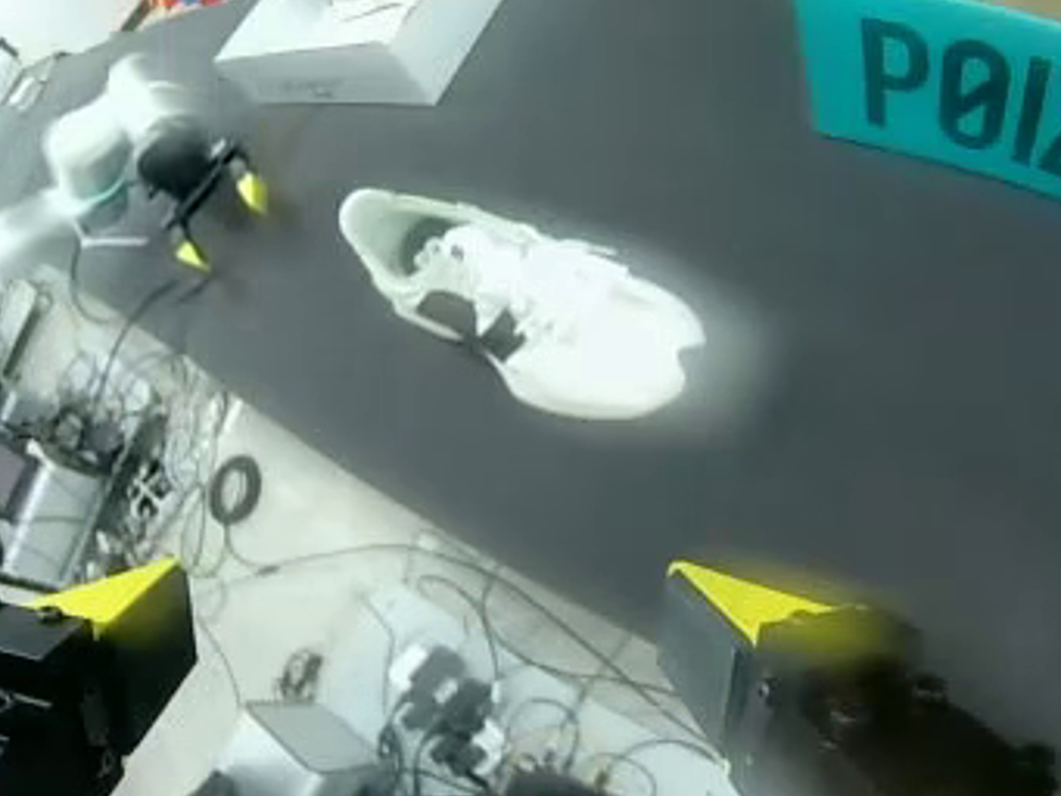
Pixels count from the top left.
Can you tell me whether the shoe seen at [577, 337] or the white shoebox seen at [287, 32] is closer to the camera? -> shoe
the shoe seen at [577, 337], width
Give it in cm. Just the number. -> 8.9
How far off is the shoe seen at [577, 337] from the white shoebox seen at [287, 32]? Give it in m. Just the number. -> 0.752
